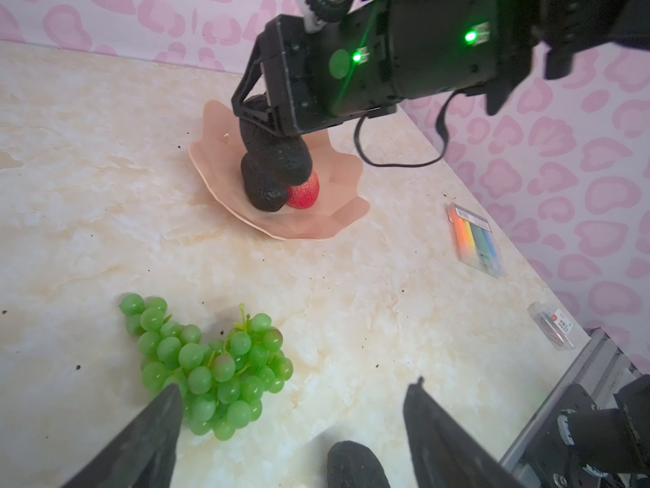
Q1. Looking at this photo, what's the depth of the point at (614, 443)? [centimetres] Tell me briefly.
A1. The point at (614, 443) appears at a camera distance of 36.5 centimetres.

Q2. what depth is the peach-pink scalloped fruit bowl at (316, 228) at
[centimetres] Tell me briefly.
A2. The peach-pink scalloped fruit bowl at (316, 228) appears at a camera distance of 36.7 centimetres.

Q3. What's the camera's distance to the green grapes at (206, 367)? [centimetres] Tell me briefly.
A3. Looking through the camera, the green grapes at (206, 367) is about 20.4 centimetres away.

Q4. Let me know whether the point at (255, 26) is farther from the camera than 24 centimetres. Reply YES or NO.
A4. YES

